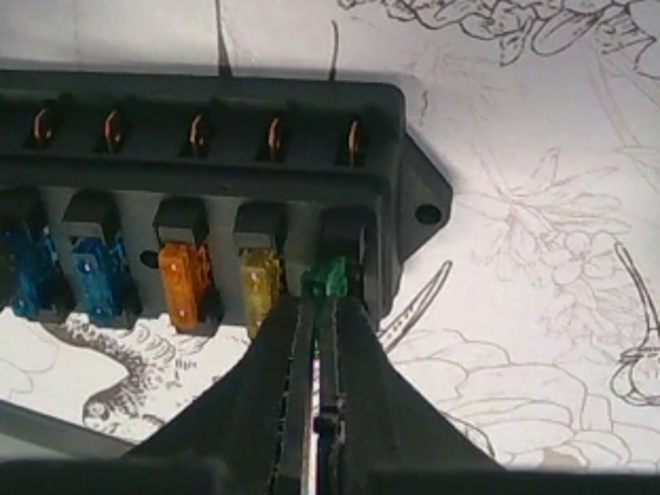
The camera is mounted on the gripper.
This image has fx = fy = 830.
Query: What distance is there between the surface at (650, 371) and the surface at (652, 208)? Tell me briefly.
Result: Roughly 0.05 m in a straight line.
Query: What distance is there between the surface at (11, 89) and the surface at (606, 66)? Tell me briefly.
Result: Roughly 0.12 m in a straight line.
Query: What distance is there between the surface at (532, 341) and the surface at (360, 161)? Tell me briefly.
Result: Roughly 0.08 m in a straight line.
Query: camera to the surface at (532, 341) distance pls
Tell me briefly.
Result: Around 0.20 m.
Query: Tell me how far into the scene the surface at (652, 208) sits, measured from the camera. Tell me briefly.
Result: That's 0.17 m.
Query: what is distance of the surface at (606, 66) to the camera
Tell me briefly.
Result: That's 0.15 m.
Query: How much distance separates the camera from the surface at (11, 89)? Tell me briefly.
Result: That's 0.16 m.
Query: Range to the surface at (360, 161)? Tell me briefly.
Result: The surface at (360, 161) sits about 0.15 m away.
